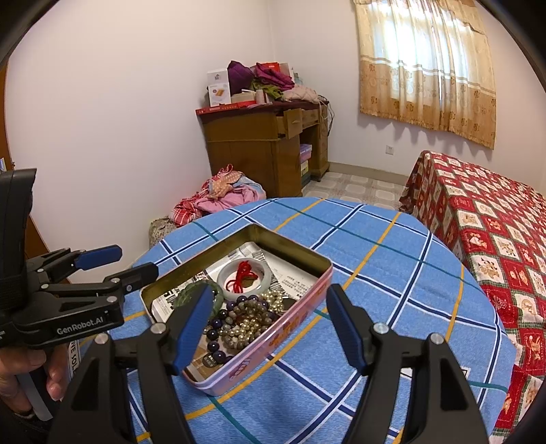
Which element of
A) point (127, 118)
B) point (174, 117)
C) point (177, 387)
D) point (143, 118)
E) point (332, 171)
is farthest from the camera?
point (332, 171)

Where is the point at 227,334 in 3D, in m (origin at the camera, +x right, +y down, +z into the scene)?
(-0.042, 0.108, 0.202)

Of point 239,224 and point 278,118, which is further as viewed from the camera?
point 278,118

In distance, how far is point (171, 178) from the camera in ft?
3.885

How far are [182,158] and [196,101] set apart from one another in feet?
1.356

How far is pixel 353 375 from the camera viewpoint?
0.156m

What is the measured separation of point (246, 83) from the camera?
1.141m

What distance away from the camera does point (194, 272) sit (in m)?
0.272

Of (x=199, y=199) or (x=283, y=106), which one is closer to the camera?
(x=283, y=106)

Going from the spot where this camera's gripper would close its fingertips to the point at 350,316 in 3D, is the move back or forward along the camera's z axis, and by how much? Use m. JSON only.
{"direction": "back", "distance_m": 0.048}

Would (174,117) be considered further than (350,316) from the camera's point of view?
Yes

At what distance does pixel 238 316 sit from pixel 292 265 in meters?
0.109

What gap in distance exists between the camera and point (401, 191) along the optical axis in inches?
66.82

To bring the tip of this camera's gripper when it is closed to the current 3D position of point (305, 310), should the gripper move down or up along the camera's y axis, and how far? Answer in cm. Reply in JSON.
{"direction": "down", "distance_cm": 4.6}

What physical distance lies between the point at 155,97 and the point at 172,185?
1.900 ft

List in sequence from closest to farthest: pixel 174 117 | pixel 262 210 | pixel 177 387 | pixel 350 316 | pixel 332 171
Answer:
pixel 350 316
pixel 177 387
pixel 262 210
pixel 174 117
pixel 332 171

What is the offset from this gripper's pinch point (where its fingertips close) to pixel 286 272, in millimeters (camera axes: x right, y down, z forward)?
(25, 18, 152)

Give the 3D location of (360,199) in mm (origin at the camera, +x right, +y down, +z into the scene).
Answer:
(790, -283, 1628)

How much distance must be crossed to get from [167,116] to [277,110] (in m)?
0.654

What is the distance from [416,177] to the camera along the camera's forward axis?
1036mm

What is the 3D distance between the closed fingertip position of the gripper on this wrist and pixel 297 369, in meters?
0.111

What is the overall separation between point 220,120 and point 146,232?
0.832 metres

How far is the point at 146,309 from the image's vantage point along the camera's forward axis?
0.631 feet

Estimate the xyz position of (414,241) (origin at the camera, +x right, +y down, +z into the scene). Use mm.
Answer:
(245, 14, 282)

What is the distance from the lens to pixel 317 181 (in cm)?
198.6

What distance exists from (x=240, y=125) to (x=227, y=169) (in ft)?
0.942

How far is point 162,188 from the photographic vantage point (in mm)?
1143
